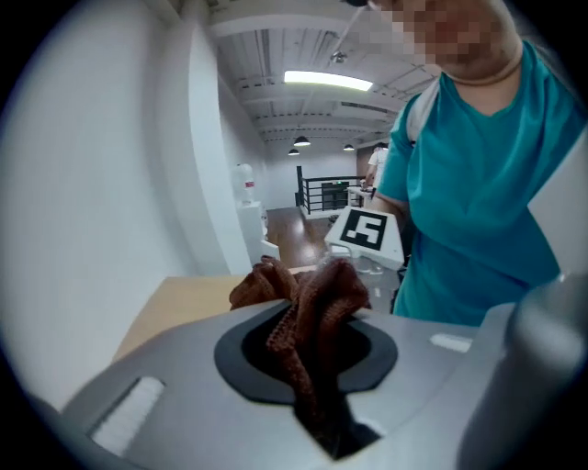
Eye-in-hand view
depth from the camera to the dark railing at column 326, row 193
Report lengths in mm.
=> roughly 3839 millimeters
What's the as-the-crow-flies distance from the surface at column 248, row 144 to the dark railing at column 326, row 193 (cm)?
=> roughly 240.2 centimeters
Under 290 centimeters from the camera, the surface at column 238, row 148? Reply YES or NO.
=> YES
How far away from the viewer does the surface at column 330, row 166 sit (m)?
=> roughly 4.935 meters
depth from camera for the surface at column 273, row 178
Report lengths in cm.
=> roughly 487.9 centimeters
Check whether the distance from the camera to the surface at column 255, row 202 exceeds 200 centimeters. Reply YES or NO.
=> NO
